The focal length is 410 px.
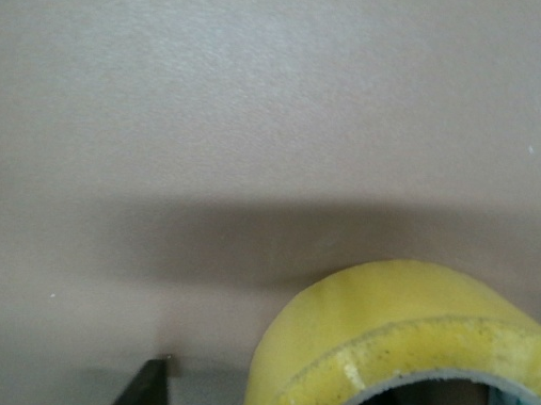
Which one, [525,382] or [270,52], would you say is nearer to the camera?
[525,382]

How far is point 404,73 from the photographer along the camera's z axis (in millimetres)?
132

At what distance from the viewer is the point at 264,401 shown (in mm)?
107

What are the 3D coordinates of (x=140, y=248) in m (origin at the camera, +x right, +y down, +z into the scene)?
(-0.045, 0.016, 0.143)

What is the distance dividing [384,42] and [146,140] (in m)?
0.082

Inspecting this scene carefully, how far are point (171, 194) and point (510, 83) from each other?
0.384ft

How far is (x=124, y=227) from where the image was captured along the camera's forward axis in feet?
0.467

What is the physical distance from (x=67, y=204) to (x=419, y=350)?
11.9 cm

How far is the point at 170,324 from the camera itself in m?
0.147

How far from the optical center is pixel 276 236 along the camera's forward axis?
0.142m

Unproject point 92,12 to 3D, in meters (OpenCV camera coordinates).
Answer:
(-0.055, -0.059, 0.132)

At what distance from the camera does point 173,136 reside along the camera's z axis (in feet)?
0.450

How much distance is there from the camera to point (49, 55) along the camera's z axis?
135 mm

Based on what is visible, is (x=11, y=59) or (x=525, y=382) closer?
(x=525, y=382)

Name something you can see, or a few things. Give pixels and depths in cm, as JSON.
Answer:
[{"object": "tape", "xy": [414, 323], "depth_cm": 9.8}]

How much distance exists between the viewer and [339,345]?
100mm

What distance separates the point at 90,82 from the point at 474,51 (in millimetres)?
123
